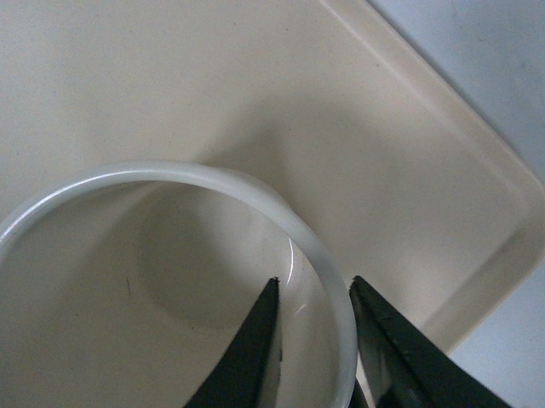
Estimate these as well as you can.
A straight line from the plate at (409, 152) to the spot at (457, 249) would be 0.06 meters long.
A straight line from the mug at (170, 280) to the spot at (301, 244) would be 0.10 meters long.
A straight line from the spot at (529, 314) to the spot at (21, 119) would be 0.27 meters long.
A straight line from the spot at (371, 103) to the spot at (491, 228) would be 0.09 meters long.
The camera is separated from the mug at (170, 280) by 0.16 meters.
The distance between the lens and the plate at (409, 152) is 0.16 meters.
